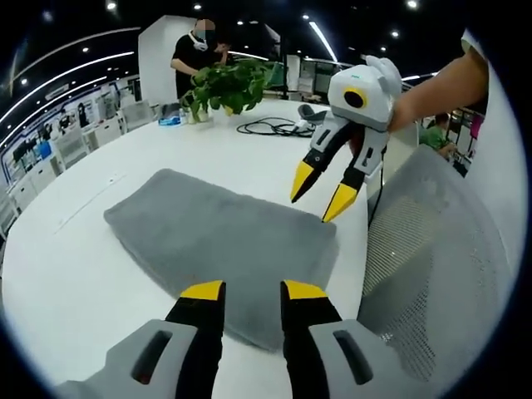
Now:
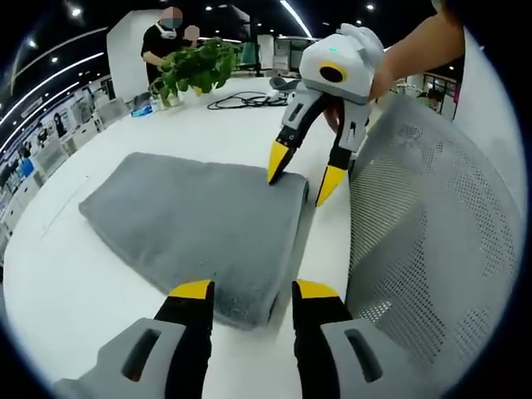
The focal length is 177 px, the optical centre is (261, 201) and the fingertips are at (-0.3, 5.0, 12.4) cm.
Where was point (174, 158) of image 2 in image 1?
[205, 182]
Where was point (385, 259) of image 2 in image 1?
[392, 295]
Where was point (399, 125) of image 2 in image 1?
[419, 175]
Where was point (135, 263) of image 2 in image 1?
[157, 276]
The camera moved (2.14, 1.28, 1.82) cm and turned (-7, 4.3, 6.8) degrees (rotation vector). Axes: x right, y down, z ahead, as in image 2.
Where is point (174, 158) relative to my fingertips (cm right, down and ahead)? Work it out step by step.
Same point in image 1: (205, 182)
Lens distortion: too large to triangulate
Depth ≈ 27.8 cm
Right of the camera ≈ -15.3 cm
Down from the camera ≈ -7.7 cm
Offset = (right, down, depth) - fingertips = (-15.3, -7.7, 27.8) - (-0.3, 5.0, 12.4) = (-15.0, -12.7, 15.4) cm
Between the fingers? no
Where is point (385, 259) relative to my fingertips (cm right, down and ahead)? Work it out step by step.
Same point in image 1: (392, 295)
Lens distortion: too large to triangulate
Depth ≈ 13.3 cm
Right of the camera ≈ 12.0 cm
Down from the camera ≈ 5.6 cm
Offset = (right, down, depth) - fingertips = (12.0, 5.6, 13.3) - (-0.3, 5.0, 12.4) = (12.3, 0.6, 0.9) cm
Between the fingers? no
